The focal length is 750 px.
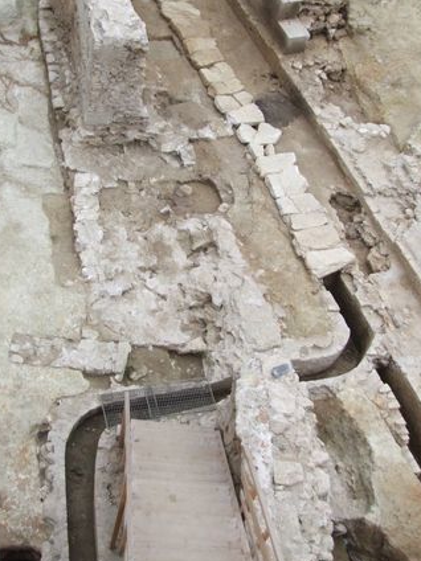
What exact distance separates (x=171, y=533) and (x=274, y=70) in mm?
6370

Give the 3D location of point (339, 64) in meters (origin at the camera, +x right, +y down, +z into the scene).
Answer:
(1.60, -2.70, 9.36)

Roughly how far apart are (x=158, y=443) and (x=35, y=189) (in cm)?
335

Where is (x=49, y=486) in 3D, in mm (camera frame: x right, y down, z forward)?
(-1234, 1575, 5790)

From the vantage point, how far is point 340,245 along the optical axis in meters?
7.68

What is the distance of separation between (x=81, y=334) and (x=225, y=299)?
1352 mm

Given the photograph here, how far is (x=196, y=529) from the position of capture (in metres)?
4.90

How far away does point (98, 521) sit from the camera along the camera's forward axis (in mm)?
5790

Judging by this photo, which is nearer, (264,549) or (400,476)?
(264,549)

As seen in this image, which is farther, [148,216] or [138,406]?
[148,216]

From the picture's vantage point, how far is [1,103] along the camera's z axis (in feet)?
27.2

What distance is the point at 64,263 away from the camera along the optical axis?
7.09m

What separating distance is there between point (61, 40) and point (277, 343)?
15.2 feet

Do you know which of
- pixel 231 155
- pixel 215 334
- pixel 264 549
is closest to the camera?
pixel 264 549

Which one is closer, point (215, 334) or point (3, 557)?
point (3, 557)

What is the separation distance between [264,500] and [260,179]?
4279 mm

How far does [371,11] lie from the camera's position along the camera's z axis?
9.87 metres

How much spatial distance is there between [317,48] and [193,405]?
5.17 m

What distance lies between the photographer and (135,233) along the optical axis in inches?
294

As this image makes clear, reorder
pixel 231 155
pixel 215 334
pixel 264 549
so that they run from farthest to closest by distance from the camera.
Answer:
pixel 231 155 → pixel 215 334 → pixel 264 549

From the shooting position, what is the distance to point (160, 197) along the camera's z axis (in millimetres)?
7847

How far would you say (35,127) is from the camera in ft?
26.8

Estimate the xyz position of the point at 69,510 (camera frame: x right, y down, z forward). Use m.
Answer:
(-1.13, 1.83, 6.04)
